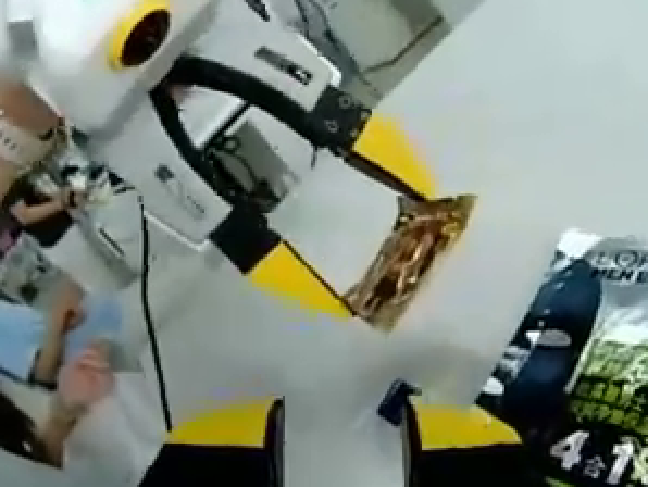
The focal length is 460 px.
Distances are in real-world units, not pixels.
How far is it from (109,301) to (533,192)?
1.459 metres

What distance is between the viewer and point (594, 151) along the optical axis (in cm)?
26.7

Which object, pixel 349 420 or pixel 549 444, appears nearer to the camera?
pixel 549 444

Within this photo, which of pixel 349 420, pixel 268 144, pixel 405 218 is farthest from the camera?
pixel 268 144

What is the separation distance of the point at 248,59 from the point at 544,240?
0.622ft

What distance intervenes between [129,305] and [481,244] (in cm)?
135.4

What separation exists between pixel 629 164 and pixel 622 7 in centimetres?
28.0

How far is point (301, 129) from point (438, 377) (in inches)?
5.59

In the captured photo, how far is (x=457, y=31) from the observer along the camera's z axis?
2.157 feet

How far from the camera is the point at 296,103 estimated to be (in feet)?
0.607

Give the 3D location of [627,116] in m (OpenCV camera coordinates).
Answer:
(0.215, -0.086, 0.266)

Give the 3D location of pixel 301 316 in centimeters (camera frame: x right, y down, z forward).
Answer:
(-1.8, 5.6, 35.2)

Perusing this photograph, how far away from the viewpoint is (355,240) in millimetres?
385

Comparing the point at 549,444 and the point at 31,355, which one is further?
the point at 31,355

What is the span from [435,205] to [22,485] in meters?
0.264

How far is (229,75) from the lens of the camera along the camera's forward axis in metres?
0.179

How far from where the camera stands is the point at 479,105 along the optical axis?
0.423 metres

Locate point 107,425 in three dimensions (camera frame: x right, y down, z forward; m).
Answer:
(-0.341, 0.293, 0.632)

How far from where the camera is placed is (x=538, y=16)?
0.503 m

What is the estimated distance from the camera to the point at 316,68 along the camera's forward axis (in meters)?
0.185

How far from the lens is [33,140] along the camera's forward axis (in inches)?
8.21

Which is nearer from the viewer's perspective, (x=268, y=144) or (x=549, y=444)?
(x=549, y=444)

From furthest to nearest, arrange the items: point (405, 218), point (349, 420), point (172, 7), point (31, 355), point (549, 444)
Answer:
1. point (31, 355)
2. point (349, 420)
3. point (405, 218)
4. point (549, 444)
5. point (172, 7)
